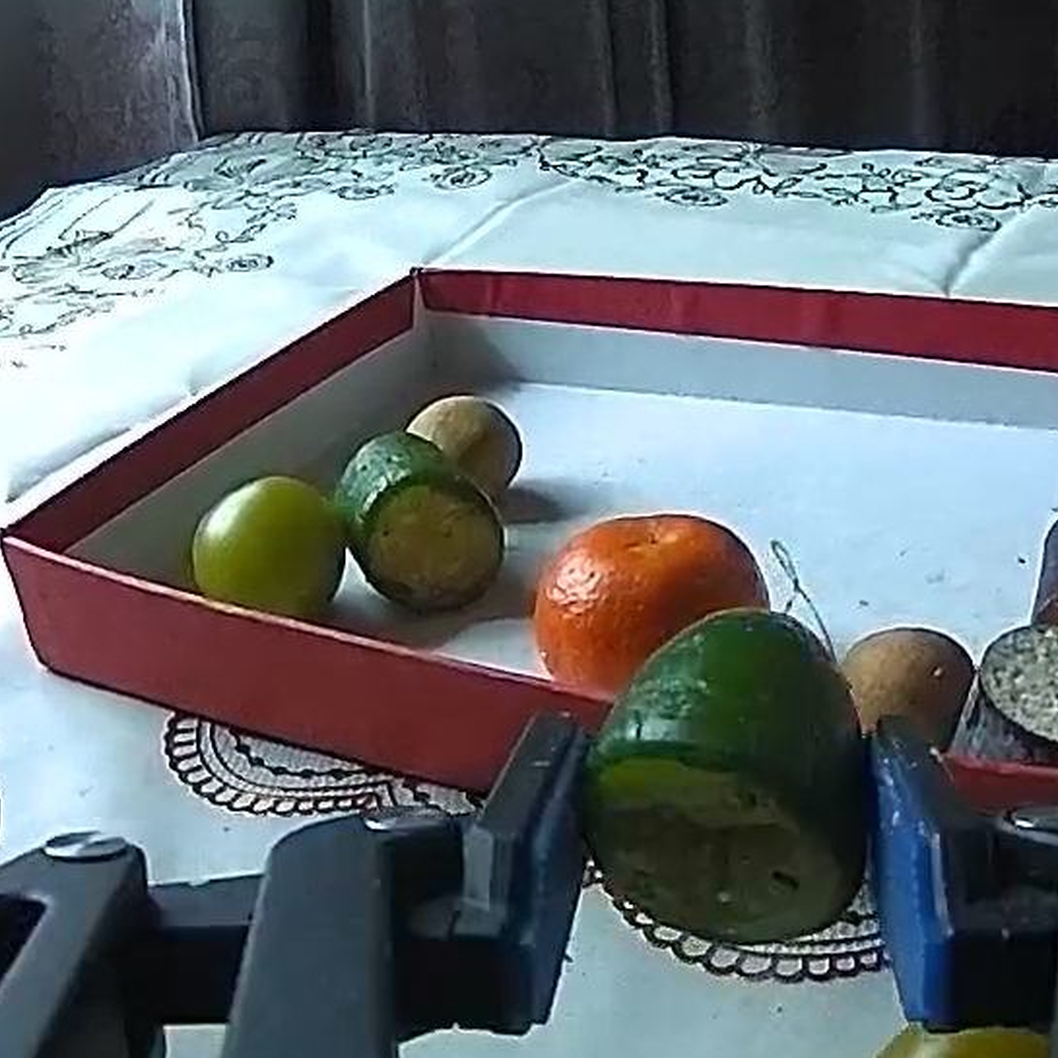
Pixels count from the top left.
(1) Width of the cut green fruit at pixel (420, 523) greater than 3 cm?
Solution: Yes
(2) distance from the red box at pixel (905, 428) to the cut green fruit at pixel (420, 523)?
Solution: 14.3 cm
